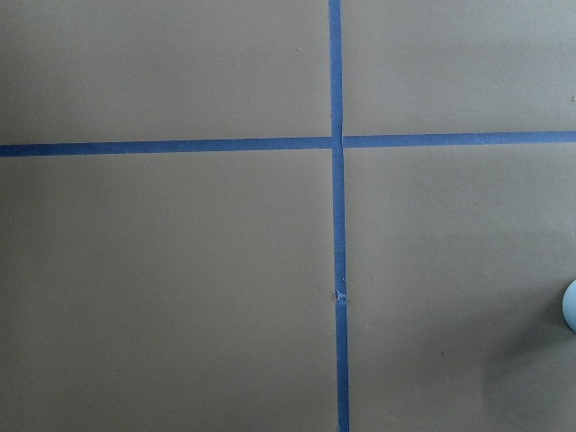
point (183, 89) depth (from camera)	36 cm
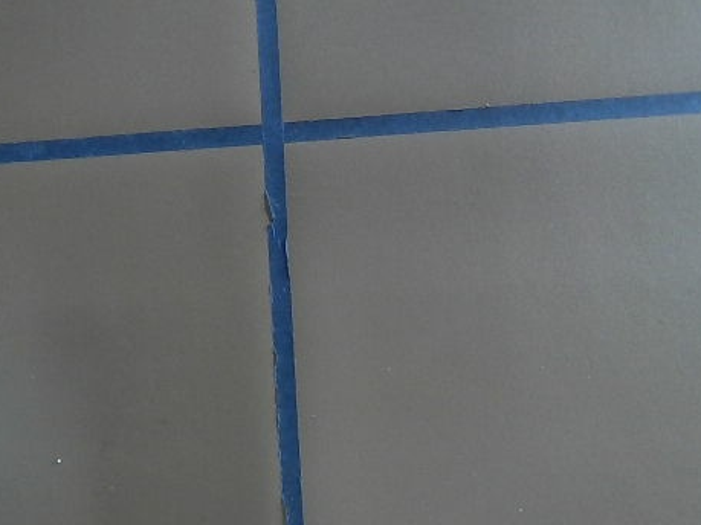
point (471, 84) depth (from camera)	35 cm
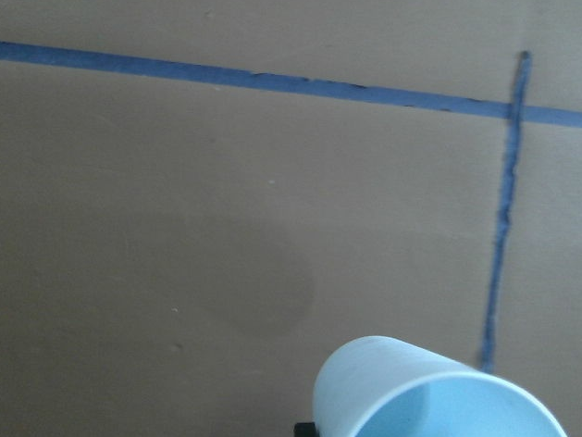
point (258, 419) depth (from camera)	26 cm
